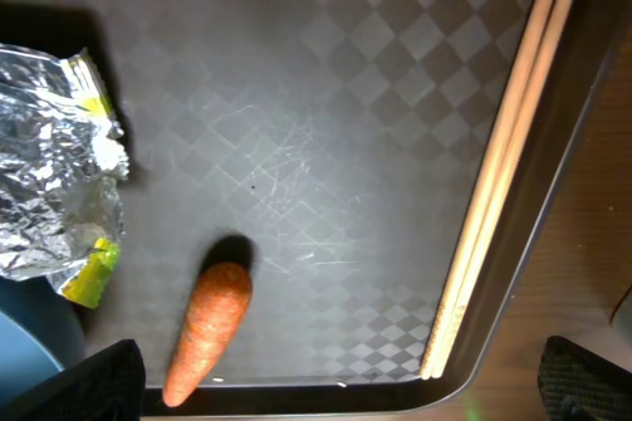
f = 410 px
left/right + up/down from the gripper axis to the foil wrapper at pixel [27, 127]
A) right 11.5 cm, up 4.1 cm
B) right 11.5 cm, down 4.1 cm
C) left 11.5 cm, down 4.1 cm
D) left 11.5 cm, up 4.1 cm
D
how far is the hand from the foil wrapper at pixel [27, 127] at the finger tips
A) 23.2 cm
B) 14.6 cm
B
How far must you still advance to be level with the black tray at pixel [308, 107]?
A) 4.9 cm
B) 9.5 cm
B
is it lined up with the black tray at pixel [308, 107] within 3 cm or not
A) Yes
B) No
B
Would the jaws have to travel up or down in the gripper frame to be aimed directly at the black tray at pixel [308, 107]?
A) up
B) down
A
